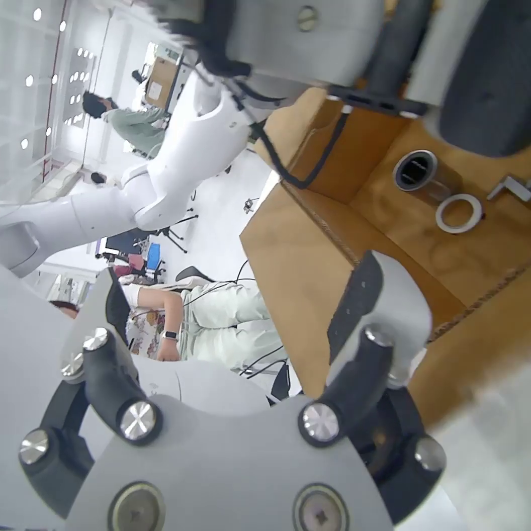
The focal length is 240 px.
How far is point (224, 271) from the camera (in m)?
2.360
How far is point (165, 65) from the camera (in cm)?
173.8
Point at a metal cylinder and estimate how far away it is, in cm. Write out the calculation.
Pixel: (420, 174)
Edges: (413, 195), (441, 161)
Size in the image = √((441 - 413)² + (195 - 161)²) = 44 px
Real size ≈ 4.7 cm
Distance = focal length · real size / size in the image = 240 · 4.7 / 44 = 25.6 cm
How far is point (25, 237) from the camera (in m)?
0.364
